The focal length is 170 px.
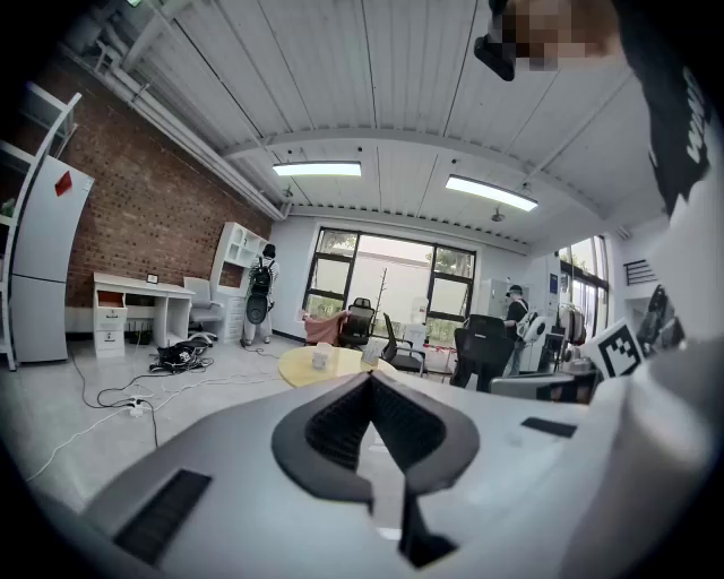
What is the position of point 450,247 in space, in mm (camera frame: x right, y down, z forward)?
(1920, -927, 3520)

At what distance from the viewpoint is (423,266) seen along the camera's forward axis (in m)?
3.57

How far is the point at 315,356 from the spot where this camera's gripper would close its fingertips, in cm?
72.2

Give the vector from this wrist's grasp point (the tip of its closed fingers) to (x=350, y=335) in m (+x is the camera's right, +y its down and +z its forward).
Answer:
(-0.270, 0.790, 2.887)

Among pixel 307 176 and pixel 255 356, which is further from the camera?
pixel 307 176

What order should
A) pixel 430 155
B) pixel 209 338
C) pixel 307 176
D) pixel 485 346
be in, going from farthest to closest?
pixel 307 176 > pixel 209 338 > pixel 430 155 > pixel 485 346

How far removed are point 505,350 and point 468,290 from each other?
2653 mm

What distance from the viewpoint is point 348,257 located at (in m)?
3.79

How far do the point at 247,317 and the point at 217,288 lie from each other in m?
0.78

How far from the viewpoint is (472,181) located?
1531 mm

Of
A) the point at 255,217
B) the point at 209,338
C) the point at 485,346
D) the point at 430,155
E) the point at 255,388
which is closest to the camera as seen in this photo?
the point at 485,346

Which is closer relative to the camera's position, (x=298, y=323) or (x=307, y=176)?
(x=307, y=176)

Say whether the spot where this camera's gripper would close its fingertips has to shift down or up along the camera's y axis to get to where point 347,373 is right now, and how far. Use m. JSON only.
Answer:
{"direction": "down", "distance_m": 0.346}

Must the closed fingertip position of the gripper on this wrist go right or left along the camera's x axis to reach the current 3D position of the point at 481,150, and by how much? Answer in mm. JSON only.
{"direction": "right", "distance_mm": 1245}

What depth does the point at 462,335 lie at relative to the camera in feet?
4.57

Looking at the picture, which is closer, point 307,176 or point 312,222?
point 307,176

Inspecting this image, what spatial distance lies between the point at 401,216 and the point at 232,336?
150.40 inches

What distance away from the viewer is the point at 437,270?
138.00 inches

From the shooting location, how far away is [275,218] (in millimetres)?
3604

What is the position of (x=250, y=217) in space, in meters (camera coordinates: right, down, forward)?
(-2.367, -1.474, 3.010)

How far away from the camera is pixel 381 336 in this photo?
3.56 m

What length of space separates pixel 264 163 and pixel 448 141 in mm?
2749

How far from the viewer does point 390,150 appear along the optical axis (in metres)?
1.78

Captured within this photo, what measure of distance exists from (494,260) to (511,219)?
97.1 cm

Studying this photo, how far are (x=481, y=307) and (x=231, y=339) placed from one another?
14.637 feet

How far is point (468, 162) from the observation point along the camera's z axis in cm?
159.9

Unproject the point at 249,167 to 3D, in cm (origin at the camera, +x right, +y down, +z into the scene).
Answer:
(-204.9, -215.0, 231.8)
